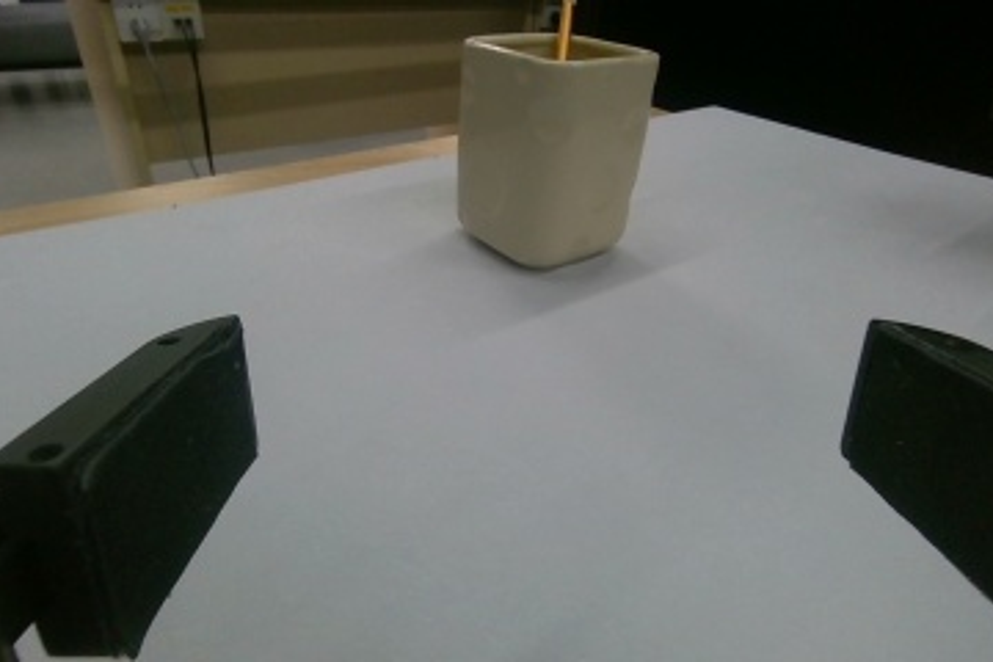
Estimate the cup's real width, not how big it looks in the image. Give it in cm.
Somewhere near 9.9 cm.
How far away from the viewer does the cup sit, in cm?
27.8 cm.
